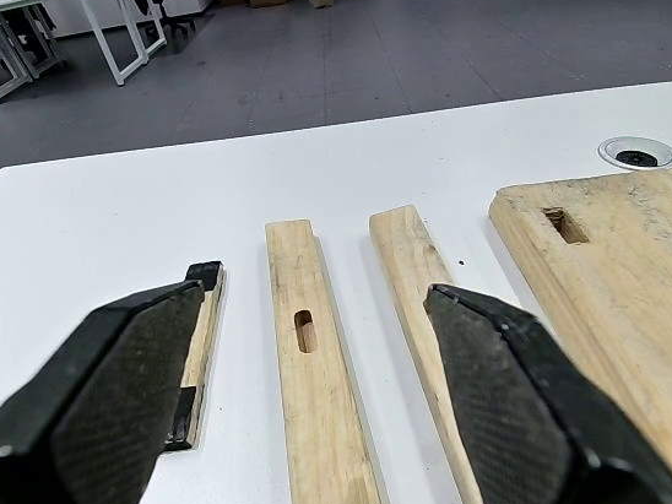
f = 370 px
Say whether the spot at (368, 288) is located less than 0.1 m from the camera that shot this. no
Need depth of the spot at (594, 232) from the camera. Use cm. 23.5 cm
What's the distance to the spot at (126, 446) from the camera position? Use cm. 6.2 cm
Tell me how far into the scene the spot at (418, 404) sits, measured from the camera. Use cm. 19.2 cm
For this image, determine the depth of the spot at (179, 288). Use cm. 8.7 cm
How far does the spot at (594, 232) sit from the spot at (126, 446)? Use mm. 265 mm
